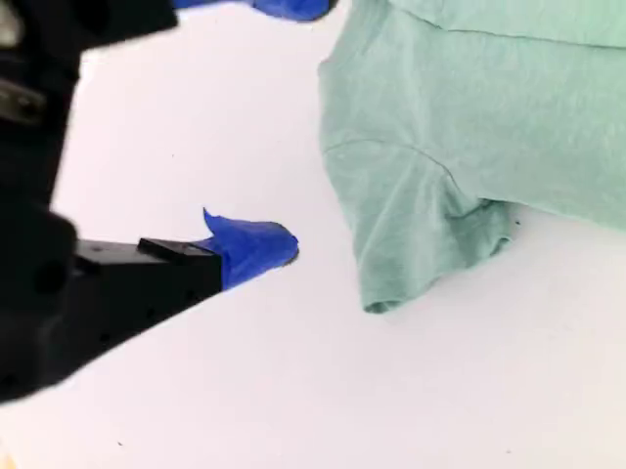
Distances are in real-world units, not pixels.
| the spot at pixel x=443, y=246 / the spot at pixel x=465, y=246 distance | 13 millimetres. |
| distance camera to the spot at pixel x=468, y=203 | 253 millimetres. |
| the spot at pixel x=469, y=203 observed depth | 253 millimetres. |
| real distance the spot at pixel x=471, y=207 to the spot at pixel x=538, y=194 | 34 millimetres. |
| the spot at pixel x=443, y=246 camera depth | 252 millimetres. |
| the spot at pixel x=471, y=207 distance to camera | 253 millimetres. |
